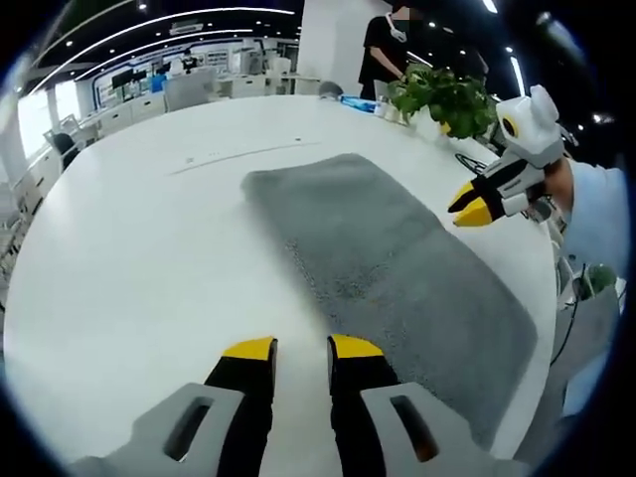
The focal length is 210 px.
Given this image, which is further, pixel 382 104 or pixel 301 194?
pixel 382 104

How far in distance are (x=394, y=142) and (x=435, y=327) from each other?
18.98 inches

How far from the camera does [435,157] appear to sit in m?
0.46

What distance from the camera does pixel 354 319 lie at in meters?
0.14

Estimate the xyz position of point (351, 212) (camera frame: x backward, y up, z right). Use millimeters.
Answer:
(-205, 30, 40)

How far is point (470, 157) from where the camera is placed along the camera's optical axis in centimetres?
60.6

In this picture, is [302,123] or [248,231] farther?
[302,123]

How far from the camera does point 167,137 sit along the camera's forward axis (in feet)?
1.26

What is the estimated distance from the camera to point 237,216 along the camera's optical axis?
0.21m

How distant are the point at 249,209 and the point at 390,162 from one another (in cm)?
28.6

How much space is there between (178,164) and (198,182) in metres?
0.09

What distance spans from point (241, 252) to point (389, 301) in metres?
0.13

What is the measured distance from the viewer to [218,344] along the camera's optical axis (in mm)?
126

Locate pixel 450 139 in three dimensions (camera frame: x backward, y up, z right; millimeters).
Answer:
(-743, 486, 660)

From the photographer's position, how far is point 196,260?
17.0cm

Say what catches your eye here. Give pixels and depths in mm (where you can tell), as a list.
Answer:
- standing person (390, 55)
- potted plant (445, 96): 443 mm
- towel (388, 257): 173 mm
- table (129, 257): 159 mm

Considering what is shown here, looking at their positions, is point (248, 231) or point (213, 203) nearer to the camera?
point (248, 231)

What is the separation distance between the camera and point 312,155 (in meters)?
0.34
